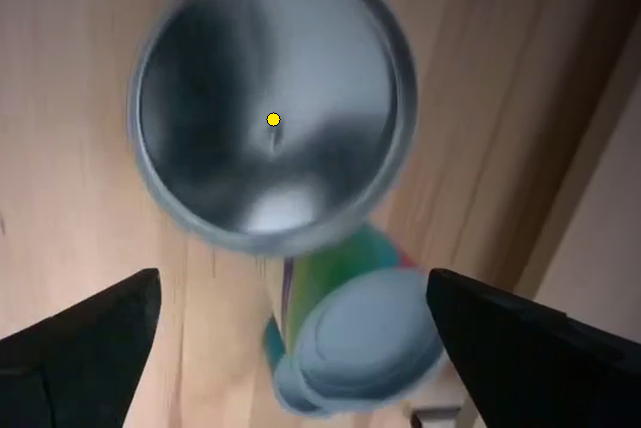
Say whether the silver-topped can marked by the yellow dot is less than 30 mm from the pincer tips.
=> no
